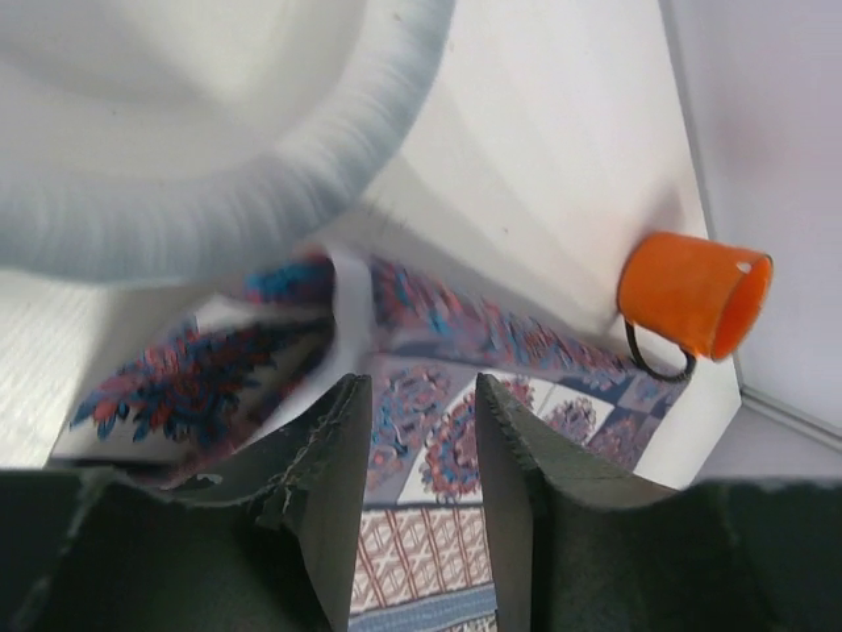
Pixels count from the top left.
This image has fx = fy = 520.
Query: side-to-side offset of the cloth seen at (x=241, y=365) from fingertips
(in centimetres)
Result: Left: 8.0 centimeters.
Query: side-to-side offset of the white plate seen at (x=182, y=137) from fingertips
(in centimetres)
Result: Left: 8.1 centimeters.
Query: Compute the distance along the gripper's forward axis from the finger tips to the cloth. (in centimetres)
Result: Roughly 4.7 centimeters.
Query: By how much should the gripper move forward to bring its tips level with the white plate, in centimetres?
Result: Roughly 7.3 centimeters.
